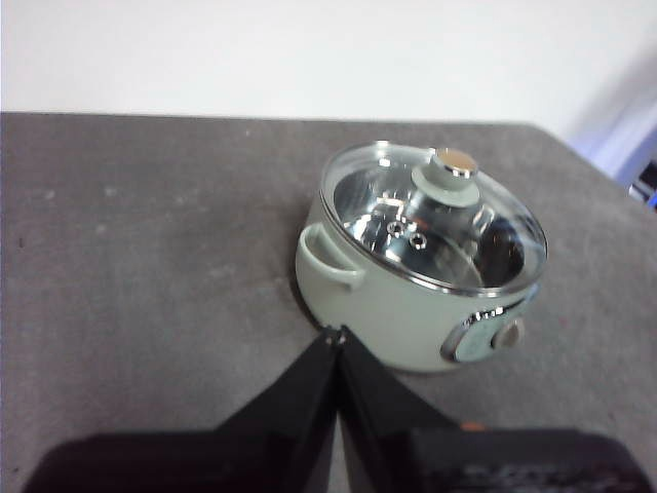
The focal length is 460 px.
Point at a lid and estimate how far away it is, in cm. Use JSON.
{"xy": [397, 218], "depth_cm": 55.9}
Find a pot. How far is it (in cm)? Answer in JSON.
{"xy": [448, 300], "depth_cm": 38.7}
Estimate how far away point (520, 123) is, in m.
1.089
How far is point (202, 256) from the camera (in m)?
0.532
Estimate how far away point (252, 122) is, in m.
0.790
